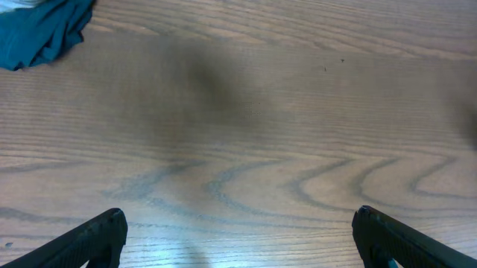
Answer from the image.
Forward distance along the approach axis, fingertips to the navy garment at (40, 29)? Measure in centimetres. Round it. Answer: 24 centimetres
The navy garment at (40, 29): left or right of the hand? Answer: left
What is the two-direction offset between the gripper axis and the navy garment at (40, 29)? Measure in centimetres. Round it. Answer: 24 centimetres to the left, 6 centimetres up
